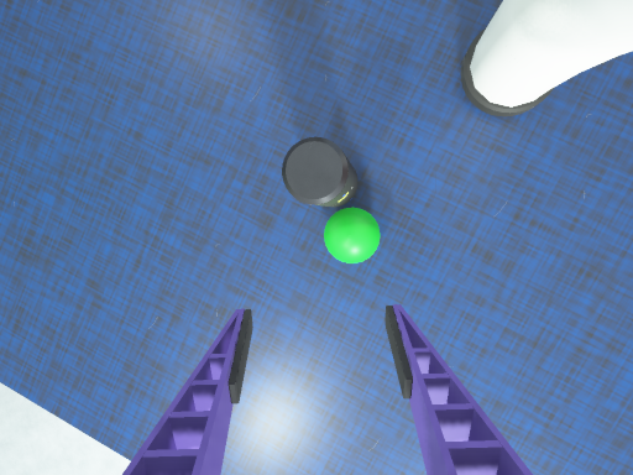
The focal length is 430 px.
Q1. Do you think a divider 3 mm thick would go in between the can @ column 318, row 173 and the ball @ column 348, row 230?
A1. yes

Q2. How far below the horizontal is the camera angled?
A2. about 80°

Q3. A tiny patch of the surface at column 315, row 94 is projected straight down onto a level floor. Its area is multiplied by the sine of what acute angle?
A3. about 90°

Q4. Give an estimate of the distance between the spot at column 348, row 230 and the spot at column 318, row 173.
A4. about 93 mm

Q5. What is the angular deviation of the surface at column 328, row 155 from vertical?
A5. about 89°

